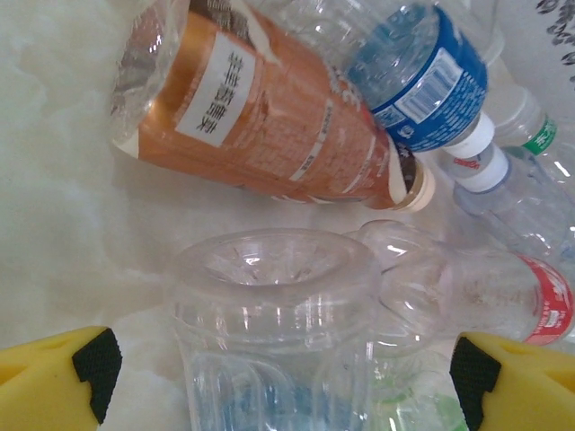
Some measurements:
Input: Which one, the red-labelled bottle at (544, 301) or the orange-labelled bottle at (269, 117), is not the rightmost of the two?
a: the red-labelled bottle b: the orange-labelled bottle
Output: b
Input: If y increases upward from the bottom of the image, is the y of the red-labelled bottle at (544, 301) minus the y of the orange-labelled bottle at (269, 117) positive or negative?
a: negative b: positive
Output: a
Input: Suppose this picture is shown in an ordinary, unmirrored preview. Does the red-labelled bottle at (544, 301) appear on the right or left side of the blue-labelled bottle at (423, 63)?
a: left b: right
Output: b
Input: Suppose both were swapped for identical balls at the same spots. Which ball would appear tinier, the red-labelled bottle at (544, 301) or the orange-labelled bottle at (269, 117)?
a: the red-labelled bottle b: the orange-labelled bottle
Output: a
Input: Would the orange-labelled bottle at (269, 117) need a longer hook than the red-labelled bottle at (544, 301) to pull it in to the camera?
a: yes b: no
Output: b
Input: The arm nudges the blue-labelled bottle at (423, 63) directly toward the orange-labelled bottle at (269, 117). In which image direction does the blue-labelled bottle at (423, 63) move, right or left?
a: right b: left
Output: b
